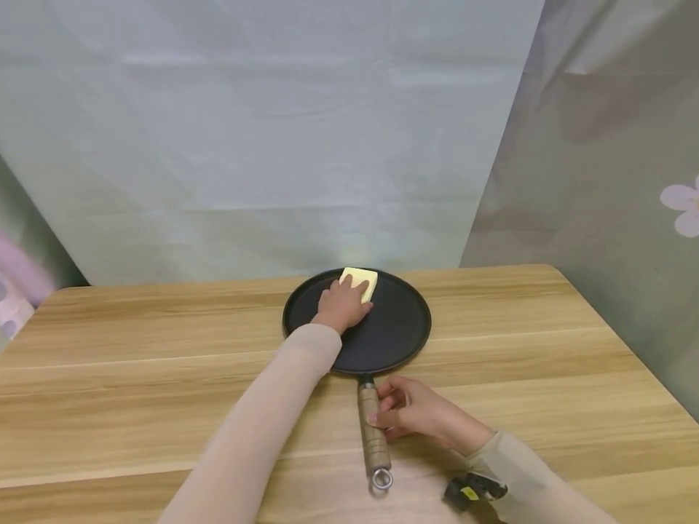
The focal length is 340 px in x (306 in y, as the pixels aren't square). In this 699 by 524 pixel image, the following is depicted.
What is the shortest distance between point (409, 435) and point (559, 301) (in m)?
0.41

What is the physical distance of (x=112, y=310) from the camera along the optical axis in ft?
1.94

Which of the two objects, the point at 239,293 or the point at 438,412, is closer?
the point at 438,412

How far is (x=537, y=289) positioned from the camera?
26.17 inches

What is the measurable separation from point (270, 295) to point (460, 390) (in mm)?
359

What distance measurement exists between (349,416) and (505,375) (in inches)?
9.65

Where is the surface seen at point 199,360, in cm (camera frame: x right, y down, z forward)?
(-23.0, 16.7, 52.6)

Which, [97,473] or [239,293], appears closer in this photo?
[97,473]

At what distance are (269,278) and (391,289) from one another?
235mm

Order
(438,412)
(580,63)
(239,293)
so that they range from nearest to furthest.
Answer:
(438,412) → (580,63) → (239,293)

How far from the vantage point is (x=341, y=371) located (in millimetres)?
514

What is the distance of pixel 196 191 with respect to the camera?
20.92 inches

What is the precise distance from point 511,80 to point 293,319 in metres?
0.51

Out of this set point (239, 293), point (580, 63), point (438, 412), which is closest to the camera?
point (438, 412)

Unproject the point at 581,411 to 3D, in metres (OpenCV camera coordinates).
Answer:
(0.326, 0.234, 0.481)

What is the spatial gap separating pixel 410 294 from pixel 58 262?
650 millimetres

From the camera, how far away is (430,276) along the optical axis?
0.69 meters

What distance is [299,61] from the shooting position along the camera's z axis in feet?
1.45

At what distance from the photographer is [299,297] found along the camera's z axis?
615 mm

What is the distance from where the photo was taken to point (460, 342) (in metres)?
0.56

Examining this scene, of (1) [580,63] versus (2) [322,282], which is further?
(2) [322,282]

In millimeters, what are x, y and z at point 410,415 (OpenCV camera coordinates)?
(68, 191, 385)

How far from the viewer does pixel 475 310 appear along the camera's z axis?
61.9 centimetres
